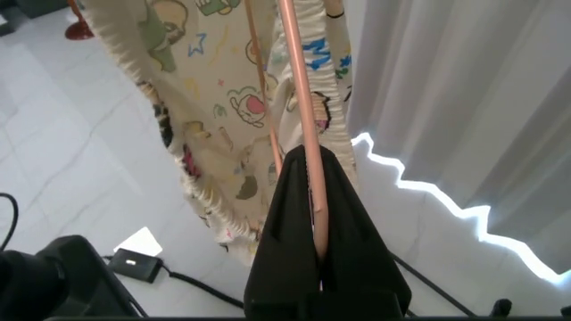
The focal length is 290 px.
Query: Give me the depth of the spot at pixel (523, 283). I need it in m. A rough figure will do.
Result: Somewhere near 1.05 metres.
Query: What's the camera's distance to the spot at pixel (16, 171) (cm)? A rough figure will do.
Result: It's about 152 centimetres away.
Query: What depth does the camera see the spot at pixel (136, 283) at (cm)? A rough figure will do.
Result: It's about 115 centimetres away.
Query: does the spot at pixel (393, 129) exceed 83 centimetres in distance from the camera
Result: yes
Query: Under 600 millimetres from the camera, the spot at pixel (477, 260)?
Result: no
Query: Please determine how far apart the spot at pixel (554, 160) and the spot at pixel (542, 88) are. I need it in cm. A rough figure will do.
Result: Roughly 24 centimetres in a straight line.
